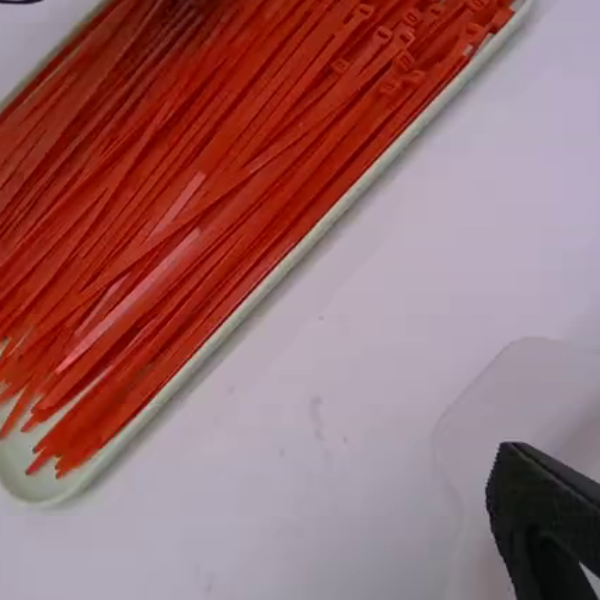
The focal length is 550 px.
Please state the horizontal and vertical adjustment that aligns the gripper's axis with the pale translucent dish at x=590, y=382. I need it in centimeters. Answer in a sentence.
To center the pale translucent dish at x=590, y=382 on the tool axis, the gripper moves 11.2 centimeters to the right and 3.1 centimeters down.
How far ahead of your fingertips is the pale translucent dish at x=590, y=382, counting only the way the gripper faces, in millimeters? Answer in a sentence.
In the pointing direction, the distance still to close between the jaws and the pale translucent dish at x=590, y=382 is 68 millimeters.
